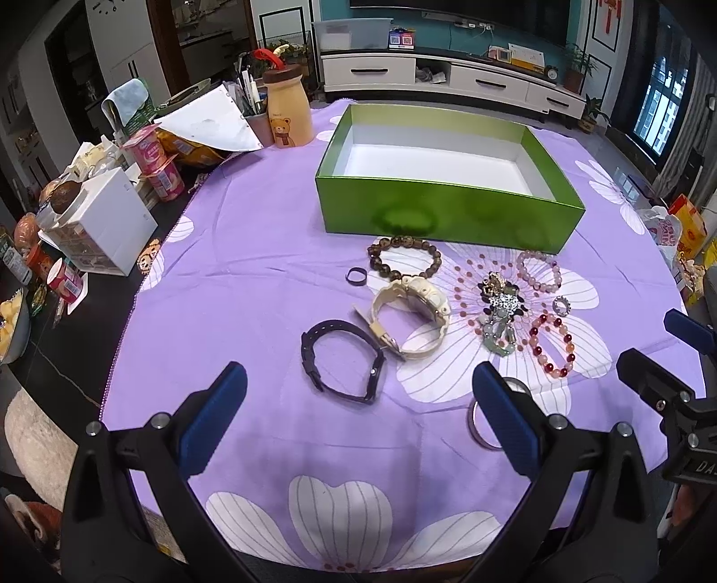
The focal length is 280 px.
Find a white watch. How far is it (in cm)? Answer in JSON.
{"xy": [424, 298], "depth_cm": 20.1}
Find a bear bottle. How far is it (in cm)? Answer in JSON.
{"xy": [290, 112], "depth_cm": 36.1}
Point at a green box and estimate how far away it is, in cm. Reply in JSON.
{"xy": [377, 185], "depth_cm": 23.1}
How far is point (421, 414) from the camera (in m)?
0.187
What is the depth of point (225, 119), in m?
0.368
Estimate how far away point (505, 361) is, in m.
0.205
